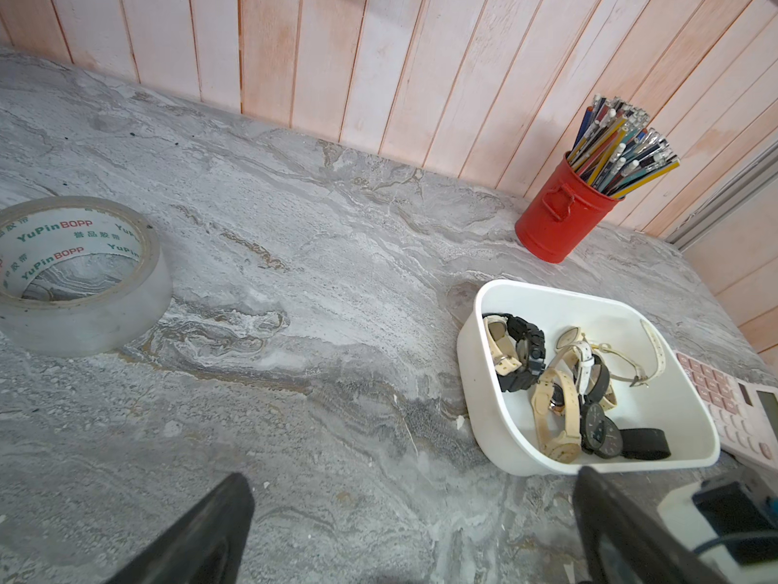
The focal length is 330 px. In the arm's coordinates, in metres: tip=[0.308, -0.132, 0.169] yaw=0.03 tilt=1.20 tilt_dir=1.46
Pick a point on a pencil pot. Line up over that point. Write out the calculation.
Pencil pot: pixel (567, 209)
Where the gripper would land: (327, 545)
Error right in the image ≈ 0.237 m
Error up in the image ≈ 0.327 m
Image right, in the arm's axes = (cos(yaw), sin(yaw)) = (cos(0.03), sin(0.03)) = (1.000, 0.030)
Image up, in the arm's axes = (-sin(yaw), cos(yaw)) = (-0.030, 1.000)
Move = error right × image right + error up × image up = 0.237 × (1.000, 0.030) + 0.327 × (-0.030, 1.000) = (0.227, 0.334) m
New position = tip + move = (0.308, -0.132) + (0.227, 0.334) = (0.535, 0.202) m
Length of the move = √(0.227² + 0.334²) = 0.404 m
Lined up to begin with (within 0.02 m)? 0.404 ≥ 0.02, so no
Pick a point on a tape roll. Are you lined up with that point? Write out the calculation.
Tape roll: pixel (42, 232)
Where the gripper would land: (327, 545)
Error right in the image ≈ -0.226 m
Error up in the image ≈ 0.156 m
Image right, in the arm's axes = (cos(yaw), sin(yaw)) = (cos(0.03), sin(0.03)) = (1.000, 0.030)
Image up, in the arm's axes = (-sin(yaw), cos(yaw)) = (-0.030, 1.000)
Move = error right × image right + error up × image up = -0.226 × (1.000, 0.030) + 0.156 × (-0.030, 1.000) = (-0.231, 0.149) m
New position = tip + move = (0.308, -0.132) + (-0.231, 0.149) = (0.077, 0.017) m
Length of the move = √((-0.231)² + 0.149²) = 0.275 m
Lined up (within 0.02 m)? 0.275 ≥ 0.02, so no
